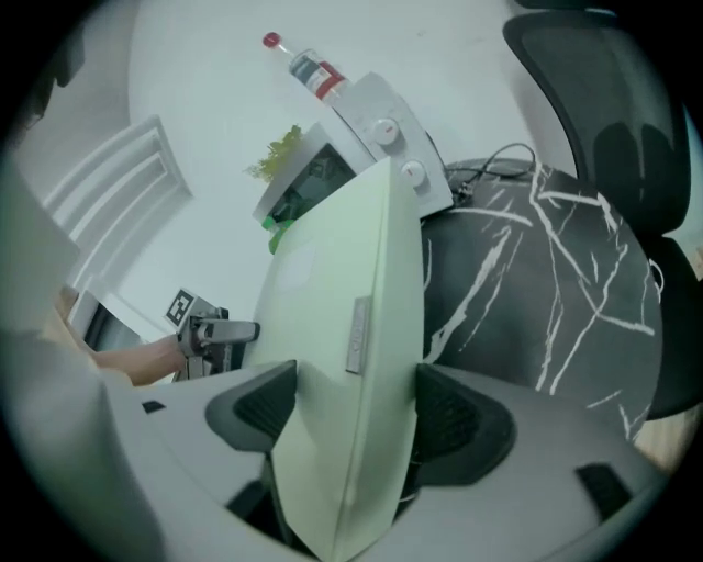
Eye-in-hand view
- Tell me how far into the scene the surface at column 254, row 369 sits, measured from the camera. (in centimetres) Answer in a sentence.
- The image puts the surface at column 254, row 369 at a depth of 6.7 centimetres.
- Seen from the camera, which is farther off, the surface at column 389, row 237 or the white appliance at column 379, row 137? Answer in a sentence.
- From the camera's viewpoint, the farther of the surface at column 389, row 237 and the white appliance at column 379, row 137 is the white appliance at column 379, row 137.
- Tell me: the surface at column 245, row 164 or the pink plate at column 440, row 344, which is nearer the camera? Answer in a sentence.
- There isn't a pink plate in this view.
